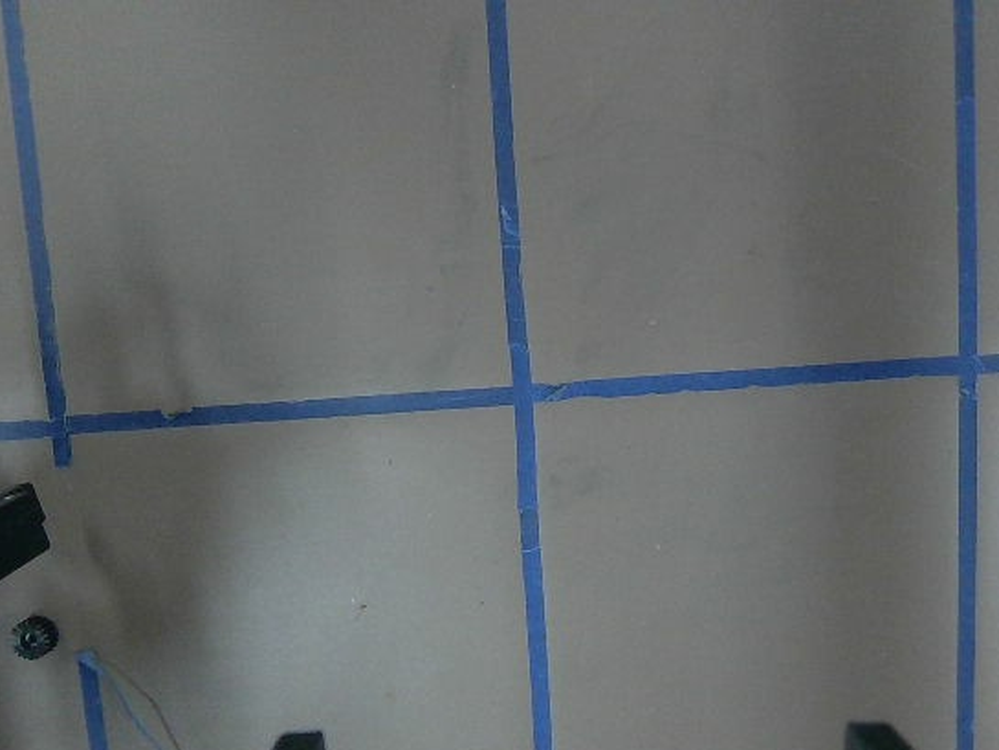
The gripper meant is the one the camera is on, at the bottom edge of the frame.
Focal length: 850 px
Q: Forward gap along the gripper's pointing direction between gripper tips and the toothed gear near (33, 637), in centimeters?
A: Something like 28.7cm.
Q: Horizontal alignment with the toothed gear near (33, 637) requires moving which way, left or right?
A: Left, judging by the image.
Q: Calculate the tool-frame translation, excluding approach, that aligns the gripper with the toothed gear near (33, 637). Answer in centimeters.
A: It's 27.2cm left and 8.0cm down in the gripper's frame.
